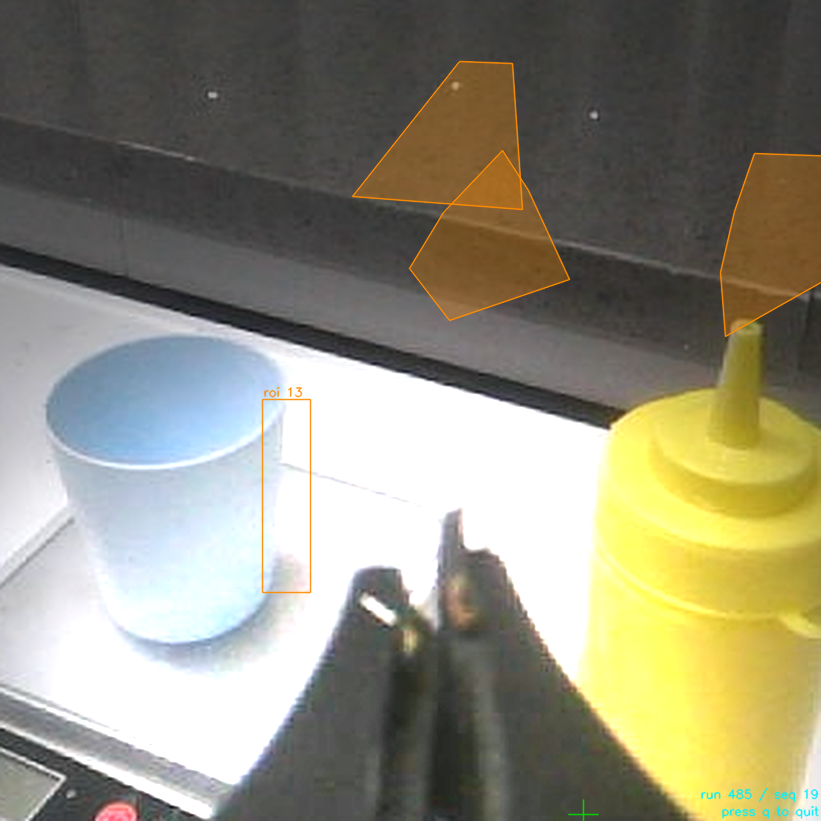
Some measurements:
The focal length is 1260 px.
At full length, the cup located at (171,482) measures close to 10 centimetres.
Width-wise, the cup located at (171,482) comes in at 6 centimetres.
